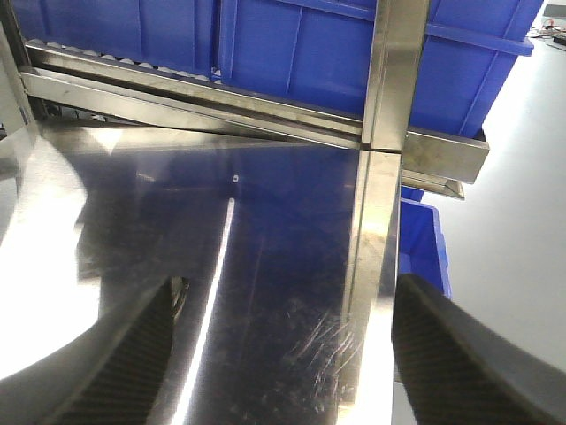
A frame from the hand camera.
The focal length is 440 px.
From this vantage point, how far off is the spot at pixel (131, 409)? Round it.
3 in

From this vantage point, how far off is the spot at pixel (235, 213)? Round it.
21 in

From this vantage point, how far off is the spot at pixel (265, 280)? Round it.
17 in

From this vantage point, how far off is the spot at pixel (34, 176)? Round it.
23 in

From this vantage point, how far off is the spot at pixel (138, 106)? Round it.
28 in

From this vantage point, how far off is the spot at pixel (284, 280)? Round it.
17 in

